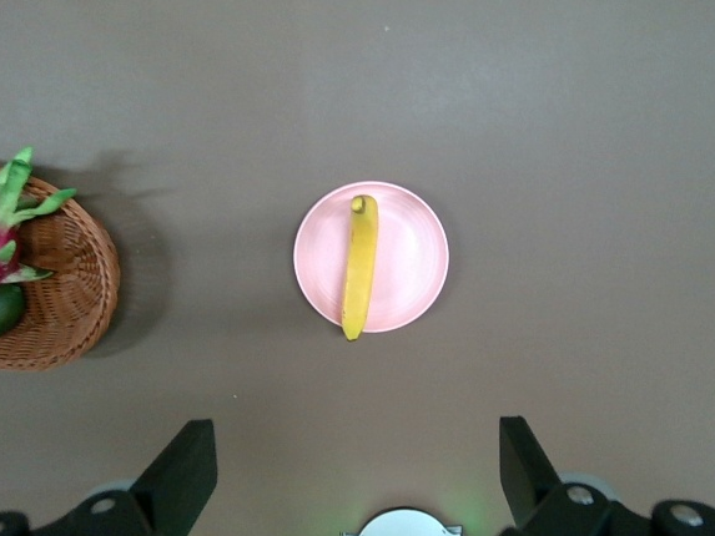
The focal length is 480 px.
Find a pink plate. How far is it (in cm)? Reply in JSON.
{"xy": [413, 243], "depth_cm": 63.3}
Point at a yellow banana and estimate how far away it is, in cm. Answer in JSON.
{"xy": [359, 271], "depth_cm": 60.8}
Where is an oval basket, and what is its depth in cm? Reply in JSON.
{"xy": [71, 304], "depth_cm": 61.8}
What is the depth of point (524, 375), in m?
0.685
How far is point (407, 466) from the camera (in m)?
0.709
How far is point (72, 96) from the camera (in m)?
0.591
